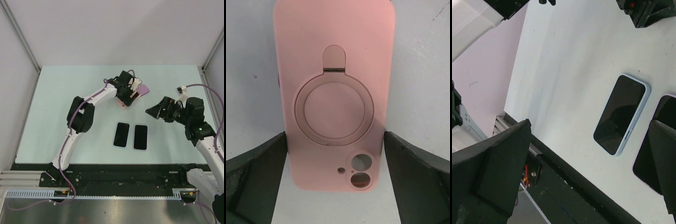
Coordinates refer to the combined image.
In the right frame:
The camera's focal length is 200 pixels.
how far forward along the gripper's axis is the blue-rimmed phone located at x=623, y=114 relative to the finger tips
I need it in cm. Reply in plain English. 13.7 centimetres more.
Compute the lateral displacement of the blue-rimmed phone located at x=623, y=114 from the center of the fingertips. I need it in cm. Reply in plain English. Roughly 6.0 centimetres to the right for the blue-rimmed phone located at x=623, y=114.
